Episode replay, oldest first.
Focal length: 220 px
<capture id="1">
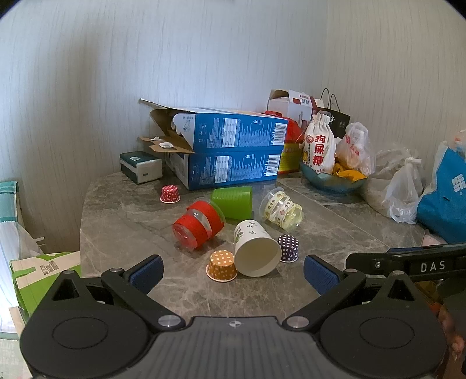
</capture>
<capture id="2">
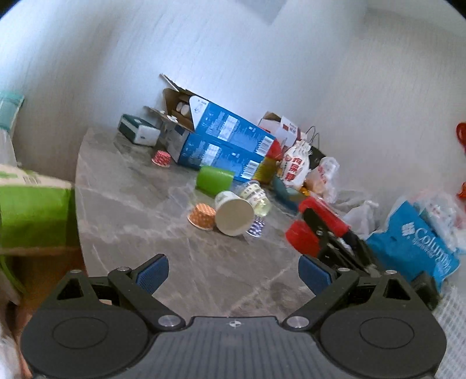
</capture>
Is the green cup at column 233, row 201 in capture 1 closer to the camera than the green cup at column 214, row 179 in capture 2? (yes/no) Yes
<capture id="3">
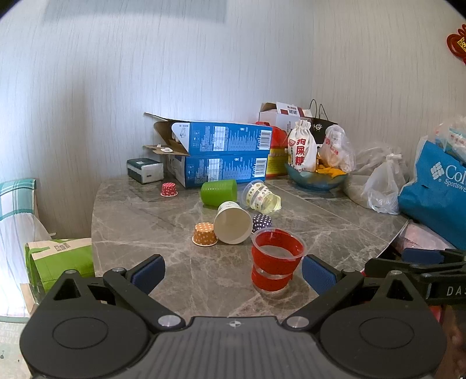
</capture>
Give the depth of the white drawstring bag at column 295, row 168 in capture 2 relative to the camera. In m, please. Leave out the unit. 0.736
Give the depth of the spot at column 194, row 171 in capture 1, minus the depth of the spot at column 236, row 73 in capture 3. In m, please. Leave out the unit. -0.299
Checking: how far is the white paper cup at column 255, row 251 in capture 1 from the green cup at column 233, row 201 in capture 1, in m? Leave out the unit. 0.150
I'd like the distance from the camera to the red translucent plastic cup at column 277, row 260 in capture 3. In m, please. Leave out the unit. 0.257
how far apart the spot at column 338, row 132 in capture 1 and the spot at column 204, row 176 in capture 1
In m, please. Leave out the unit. 0.766
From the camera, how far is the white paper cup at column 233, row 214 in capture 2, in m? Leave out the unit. 0.379
